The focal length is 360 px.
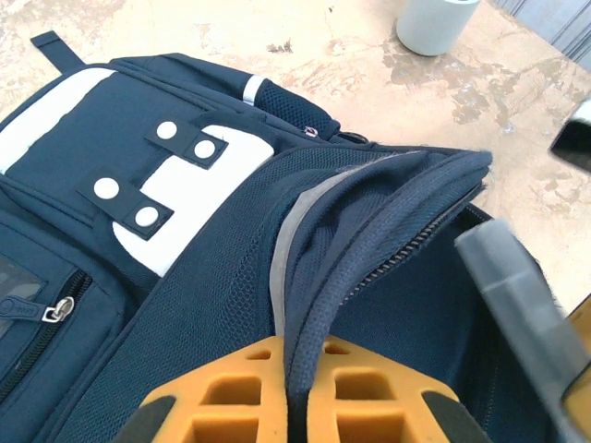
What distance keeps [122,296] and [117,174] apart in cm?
8.1

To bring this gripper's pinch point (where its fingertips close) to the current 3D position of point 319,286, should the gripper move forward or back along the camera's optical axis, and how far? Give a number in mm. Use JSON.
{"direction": "back", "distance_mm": 22}

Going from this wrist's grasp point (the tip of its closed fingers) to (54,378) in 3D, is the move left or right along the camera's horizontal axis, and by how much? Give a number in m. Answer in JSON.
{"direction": "left", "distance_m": 0.119}

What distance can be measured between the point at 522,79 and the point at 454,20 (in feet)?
0.419

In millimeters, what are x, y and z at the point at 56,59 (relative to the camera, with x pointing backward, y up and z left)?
(-368, 165, 243)

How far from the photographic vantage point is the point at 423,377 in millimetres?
67

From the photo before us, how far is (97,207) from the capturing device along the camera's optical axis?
22.4 cm

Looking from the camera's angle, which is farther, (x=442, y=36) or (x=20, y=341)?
(x=442, y=36)

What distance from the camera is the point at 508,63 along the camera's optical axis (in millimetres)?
452

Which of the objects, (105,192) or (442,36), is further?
(442,36)

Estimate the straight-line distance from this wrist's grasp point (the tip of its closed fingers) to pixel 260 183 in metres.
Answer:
0.134

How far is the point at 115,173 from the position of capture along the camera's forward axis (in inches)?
9.23

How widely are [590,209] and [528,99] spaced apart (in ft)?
0.486

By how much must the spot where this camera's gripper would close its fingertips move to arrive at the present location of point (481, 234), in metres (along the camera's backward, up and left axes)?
(-0.036, 0.029, -0.068)

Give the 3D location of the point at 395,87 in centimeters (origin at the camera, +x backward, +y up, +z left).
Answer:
(-41.0, 15.1, -11.9)

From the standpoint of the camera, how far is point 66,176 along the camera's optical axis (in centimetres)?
23.3

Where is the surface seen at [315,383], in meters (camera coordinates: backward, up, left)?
(-0.066, -0.030, -0.004)

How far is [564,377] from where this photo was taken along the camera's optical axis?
0.119m

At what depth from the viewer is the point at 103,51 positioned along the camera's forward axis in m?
0.382

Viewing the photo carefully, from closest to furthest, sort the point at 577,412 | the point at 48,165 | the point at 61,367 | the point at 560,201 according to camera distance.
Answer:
the point at 577,412 → the point at 61,367 → the point at 48,165 → the point at 560,201

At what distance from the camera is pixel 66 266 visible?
0.209 meters

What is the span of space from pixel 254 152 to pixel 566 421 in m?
0.202

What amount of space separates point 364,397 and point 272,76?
0.377 meters

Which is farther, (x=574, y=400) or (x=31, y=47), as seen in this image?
(x=31, y=47)

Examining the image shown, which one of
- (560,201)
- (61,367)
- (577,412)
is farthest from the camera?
(560,201)

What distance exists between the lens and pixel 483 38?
46.6cm

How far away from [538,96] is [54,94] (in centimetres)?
50.9
